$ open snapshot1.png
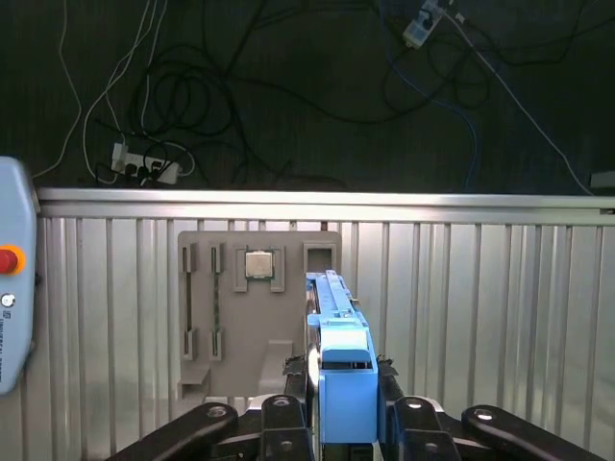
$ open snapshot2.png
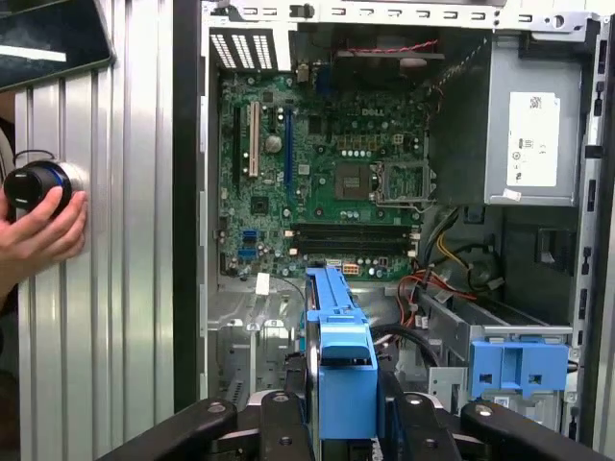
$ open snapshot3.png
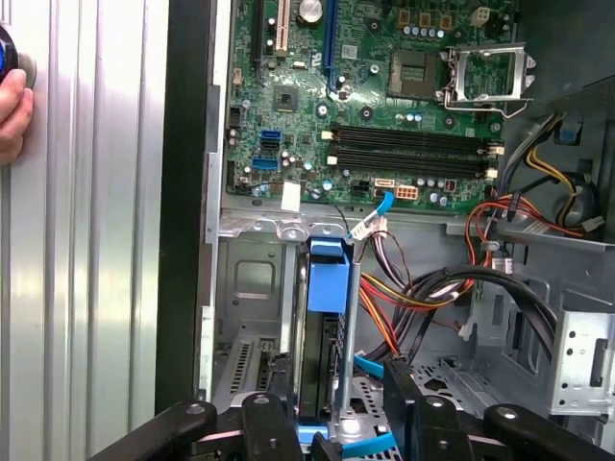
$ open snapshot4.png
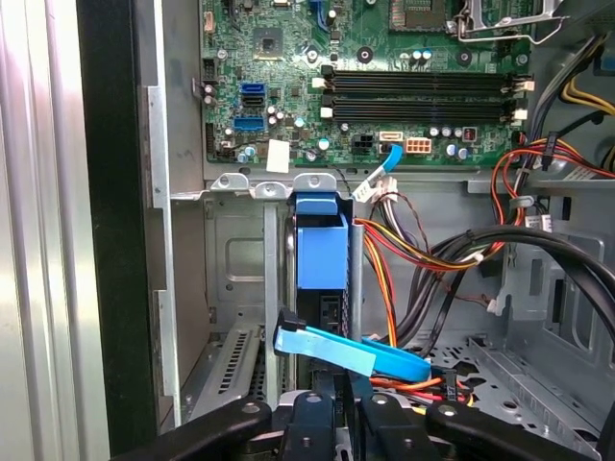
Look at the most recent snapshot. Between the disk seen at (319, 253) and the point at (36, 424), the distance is 0.35m.
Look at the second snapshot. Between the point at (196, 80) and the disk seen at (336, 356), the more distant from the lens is the point at (196, 80).
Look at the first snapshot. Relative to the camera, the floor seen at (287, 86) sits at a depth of 1.27m.
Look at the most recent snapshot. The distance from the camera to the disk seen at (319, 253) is 0.16m.
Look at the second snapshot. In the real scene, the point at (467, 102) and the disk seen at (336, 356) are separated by 0.31m, point to point.
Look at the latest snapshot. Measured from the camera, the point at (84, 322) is 0.33m away.
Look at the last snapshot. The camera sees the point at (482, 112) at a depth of 0.29m.
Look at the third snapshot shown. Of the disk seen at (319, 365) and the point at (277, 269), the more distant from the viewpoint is the point at (277, 269).
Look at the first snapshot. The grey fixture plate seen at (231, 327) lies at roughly 0.49m from the camera.
